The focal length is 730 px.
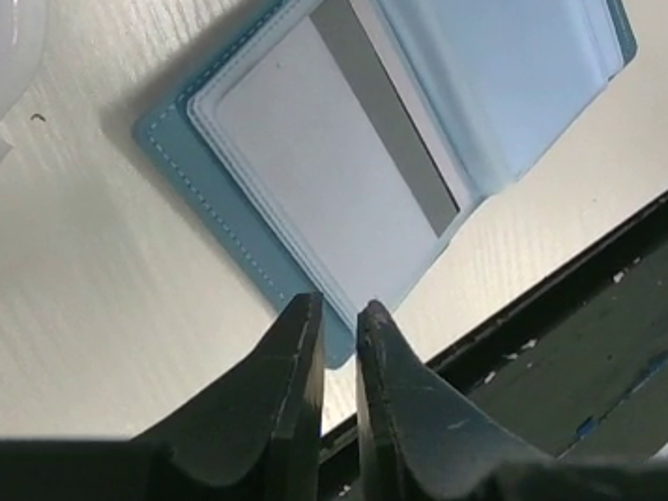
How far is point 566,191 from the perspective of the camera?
0.900 feet

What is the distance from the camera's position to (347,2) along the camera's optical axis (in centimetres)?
18.7

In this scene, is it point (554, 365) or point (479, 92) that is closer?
point (479, 92)

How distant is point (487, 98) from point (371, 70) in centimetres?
4.6

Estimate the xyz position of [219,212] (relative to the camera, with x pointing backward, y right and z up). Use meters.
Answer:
(-0.185, -0.029, 0.010)

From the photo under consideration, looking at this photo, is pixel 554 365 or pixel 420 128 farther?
pixel 554 365

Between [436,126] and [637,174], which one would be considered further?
[637,174]

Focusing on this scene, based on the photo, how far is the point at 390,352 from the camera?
112 mm

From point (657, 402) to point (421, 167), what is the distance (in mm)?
214

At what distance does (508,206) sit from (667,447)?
0.200 m

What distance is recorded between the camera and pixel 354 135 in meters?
0.201

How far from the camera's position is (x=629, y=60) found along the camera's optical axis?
0.256 metres

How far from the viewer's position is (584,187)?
0.280 m

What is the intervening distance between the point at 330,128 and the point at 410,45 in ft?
0.111

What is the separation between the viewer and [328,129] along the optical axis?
0.195 metres

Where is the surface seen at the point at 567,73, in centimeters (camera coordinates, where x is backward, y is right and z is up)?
(-24.0, 7.8, 5.9)

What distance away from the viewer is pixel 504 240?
263mm

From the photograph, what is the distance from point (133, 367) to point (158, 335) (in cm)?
1.0

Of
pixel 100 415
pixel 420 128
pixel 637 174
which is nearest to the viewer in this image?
pixel 100 415

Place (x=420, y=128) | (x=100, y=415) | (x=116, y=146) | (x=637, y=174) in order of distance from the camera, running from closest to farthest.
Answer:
1. (x=116, y=146)
2. (x=100, y=415)
3. (x=420, y=128)
4. (x=637, y=174)

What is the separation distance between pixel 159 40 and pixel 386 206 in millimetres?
81

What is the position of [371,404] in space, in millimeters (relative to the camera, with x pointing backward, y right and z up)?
(-93, 5, -19)

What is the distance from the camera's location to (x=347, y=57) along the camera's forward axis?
0.192 meters
